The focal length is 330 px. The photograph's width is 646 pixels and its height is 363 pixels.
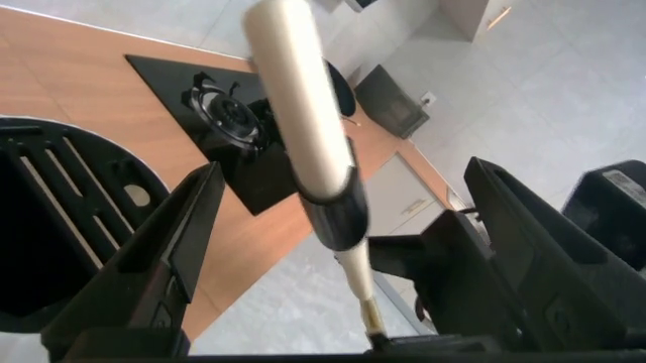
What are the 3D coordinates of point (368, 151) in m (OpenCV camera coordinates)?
(0.198, -0.147, 1.423)

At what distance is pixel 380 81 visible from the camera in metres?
1.780

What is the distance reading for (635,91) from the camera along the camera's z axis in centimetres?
146.3

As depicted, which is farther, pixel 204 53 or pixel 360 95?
pixel 360 95

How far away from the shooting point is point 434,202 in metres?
1.737

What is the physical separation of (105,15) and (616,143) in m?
2.001

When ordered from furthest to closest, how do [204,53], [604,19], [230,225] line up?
[604,19]
[204,53]
[230,225]

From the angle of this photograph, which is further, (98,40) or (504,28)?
(504,28)

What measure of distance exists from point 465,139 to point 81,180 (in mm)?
1897

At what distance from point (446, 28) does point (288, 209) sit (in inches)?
63.43

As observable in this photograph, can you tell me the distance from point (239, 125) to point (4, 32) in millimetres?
385

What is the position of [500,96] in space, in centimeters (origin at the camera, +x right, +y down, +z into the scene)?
(93.5, -47.3, 172.3)

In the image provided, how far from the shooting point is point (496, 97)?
173.4cm

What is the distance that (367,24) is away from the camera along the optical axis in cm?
144.2

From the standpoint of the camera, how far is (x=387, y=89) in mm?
1757

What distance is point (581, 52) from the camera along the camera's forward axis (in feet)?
5.031

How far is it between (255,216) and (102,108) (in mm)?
315

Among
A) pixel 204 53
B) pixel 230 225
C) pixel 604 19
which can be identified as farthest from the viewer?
pixel 604 19

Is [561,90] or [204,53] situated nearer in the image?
[204,53]

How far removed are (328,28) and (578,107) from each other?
127.3cm

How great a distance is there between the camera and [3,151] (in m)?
0.186

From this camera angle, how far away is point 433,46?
1.854 metres

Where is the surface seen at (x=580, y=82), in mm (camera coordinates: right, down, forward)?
(1231, -495, 1551)
